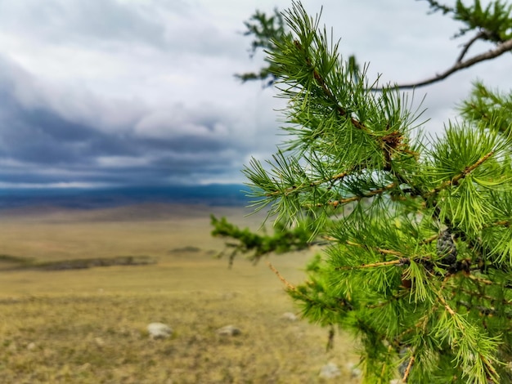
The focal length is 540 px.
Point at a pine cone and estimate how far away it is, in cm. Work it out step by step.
Pixel: (446, 248)
Edges: (443, 230), (450, 265)
Size in pixels = √((450 - 443)² + (265 - 230)²) = 36 px
Real size ≈ 2.8 cm
Distance = focal length × real size / size in pixels = 540 × 2.8 / 36 = 42.0 cm
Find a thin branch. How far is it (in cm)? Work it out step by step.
Pixel: (357, 198)
Edges: (305, 206), (397, 185)
Size in pixels = √((397 - 305)² + (206 - 185)²) = 94 px
Real size ≈ 7.4 cm
Distance = focal length × real size / size in pixels = 540 × 7.4 / 94 = 42.5 cm
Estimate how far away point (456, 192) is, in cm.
37.9
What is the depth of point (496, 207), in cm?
41.6
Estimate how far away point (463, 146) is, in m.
0.374
